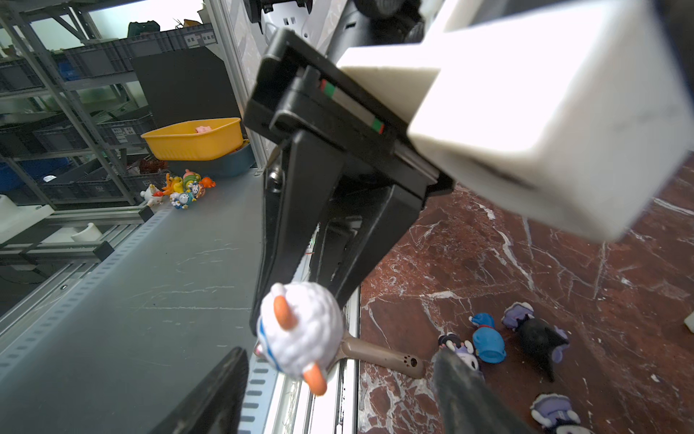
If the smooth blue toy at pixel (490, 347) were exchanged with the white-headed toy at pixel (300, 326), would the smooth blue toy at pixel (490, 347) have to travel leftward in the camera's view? yes
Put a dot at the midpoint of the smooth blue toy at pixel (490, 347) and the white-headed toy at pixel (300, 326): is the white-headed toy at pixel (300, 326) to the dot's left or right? left
